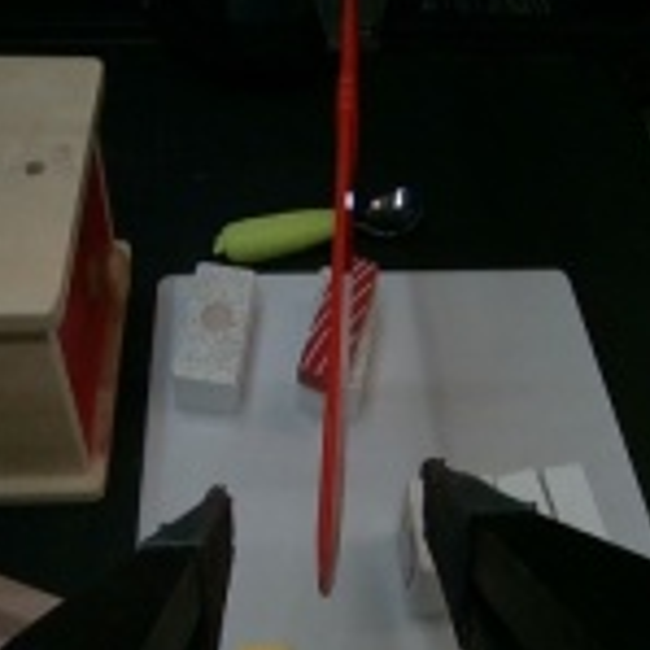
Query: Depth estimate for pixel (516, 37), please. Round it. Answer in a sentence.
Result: Pixel (516, 37) sits 0.61 m from the camera.
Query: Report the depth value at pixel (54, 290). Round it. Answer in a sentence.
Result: The image puts pixel (54, 290) at a depth of 0.29 m.
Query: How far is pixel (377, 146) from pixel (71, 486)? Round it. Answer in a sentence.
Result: Going straight from pixel (377, 146) to pixel (71, 486) covers 0.30 m.
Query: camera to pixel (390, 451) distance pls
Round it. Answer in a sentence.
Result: The range from the camera to pixel (390, 451) is 0.38 m.
